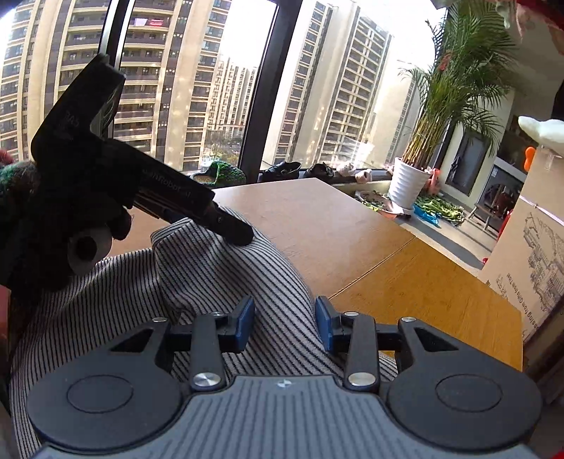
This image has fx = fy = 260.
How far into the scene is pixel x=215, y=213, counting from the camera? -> ~167 mm
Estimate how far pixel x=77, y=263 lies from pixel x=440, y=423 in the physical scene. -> ~205 mm
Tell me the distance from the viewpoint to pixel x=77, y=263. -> ~142 mm
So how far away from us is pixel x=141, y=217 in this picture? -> ~309 mm
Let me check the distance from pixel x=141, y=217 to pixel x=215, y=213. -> ~201 mm
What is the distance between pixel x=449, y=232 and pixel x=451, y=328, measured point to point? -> ~2282 mm
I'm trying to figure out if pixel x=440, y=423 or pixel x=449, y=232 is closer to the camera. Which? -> Pixel x=440, y=423
